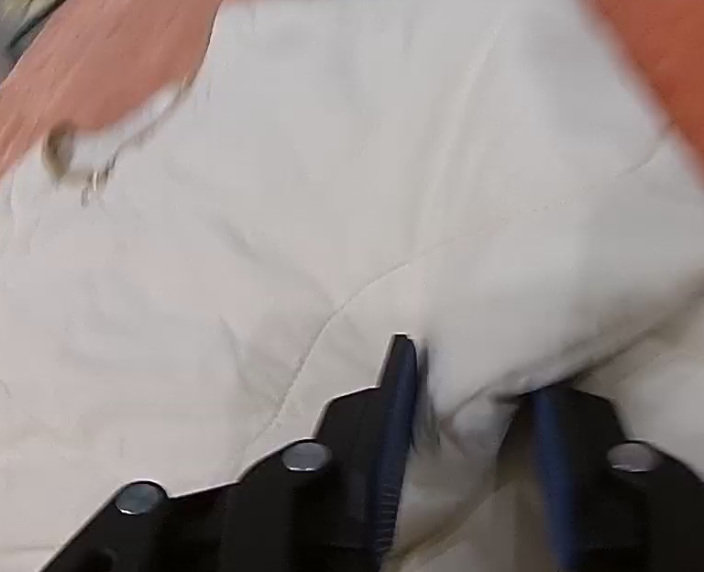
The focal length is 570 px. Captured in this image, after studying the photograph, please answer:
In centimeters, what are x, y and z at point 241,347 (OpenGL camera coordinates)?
(-3.4, -1.9, -17.0)

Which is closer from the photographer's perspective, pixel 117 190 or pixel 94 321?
pixel 94 321

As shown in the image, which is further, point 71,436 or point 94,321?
point 94,321

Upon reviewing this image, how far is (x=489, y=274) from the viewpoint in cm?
12.3

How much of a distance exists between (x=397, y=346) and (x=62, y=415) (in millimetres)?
156

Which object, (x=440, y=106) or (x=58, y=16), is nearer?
(x=440, y=106)

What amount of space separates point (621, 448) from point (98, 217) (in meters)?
0.269

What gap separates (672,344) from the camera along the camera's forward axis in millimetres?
103

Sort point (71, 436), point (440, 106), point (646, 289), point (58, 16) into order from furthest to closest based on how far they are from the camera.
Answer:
point (58, 16)
point (71, 436)
point (440, 106)
point (646, 289)

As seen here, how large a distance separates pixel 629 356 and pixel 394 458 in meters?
0.053

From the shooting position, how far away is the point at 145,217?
244mm

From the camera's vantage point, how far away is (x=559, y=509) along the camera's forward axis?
0.074 meters

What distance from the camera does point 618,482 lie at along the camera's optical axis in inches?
2.80

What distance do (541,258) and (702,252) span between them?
0.116ft

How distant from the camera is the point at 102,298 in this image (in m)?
0.228

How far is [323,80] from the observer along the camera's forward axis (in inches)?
8.54

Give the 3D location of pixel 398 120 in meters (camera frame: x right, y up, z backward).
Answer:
(0.014, 0.054, -0.178)

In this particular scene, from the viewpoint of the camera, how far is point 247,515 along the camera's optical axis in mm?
73

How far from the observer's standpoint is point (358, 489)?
0.263ft

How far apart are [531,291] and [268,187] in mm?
118

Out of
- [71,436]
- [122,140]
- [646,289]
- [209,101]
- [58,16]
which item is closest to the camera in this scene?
[646,289]

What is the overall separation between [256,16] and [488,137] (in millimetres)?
190

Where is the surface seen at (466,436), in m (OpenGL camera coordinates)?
(0.022, -0.031, -0.110)
